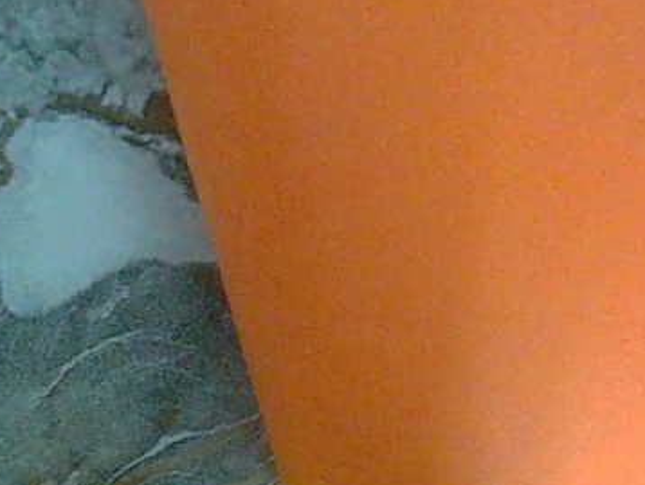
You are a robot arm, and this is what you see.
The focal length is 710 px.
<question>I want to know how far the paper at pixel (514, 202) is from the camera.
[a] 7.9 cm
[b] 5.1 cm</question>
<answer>a</answer>
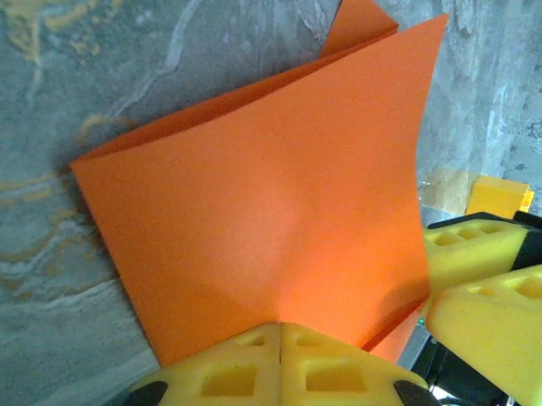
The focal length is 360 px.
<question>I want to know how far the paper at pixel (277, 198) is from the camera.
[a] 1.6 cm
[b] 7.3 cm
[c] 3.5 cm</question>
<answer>b</answer>
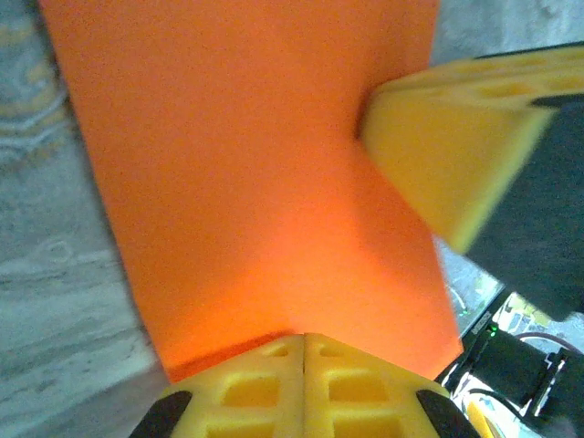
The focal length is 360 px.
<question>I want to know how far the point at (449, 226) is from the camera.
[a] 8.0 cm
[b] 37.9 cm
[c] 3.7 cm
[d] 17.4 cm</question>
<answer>a</answer>
